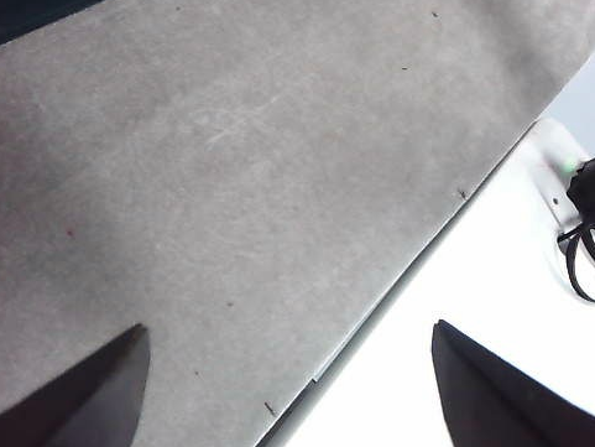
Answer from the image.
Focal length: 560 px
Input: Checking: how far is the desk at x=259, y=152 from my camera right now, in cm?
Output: 35.2
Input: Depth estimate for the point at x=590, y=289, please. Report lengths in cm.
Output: 46.2
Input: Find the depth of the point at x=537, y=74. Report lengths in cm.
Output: 51.7
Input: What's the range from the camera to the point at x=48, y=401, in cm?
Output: 8.9
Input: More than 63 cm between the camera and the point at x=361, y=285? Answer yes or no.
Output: no
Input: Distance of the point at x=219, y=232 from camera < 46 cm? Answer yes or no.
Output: yes
